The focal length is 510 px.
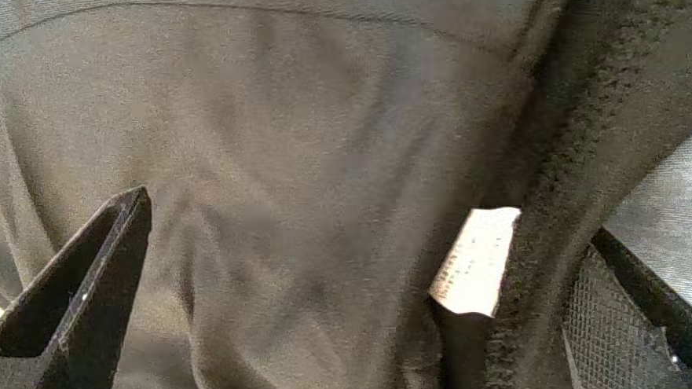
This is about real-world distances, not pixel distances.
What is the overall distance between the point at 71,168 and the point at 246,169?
68 millimetres

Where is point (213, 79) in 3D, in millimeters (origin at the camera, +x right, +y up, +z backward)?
(-30, 26, -114)

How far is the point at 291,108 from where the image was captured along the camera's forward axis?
0.106 metres

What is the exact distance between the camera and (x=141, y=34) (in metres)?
0.120

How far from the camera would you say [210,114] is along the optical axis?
0.116m

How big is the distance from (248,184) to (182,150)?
0.072ft

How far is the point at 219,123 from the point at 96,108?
0.144ft

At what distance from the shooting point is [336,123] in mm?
101

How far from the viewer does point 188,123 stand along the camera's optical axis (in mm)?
121

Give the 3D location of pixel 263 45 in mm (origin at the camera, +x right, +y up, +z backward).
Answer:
(-17, 31, -106)

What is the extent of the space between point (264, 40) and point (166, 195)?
51mm

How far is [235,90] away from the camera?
112mm

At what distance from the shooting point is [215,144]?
0.386 ft

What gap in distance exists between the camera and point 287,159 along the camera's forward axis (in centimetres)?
10.8

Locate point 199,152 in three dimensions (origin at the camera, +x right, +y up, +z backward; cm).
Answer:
(-3.6, 1.0, -12.1)

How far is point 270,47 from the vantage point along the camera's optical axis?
106 millimetres
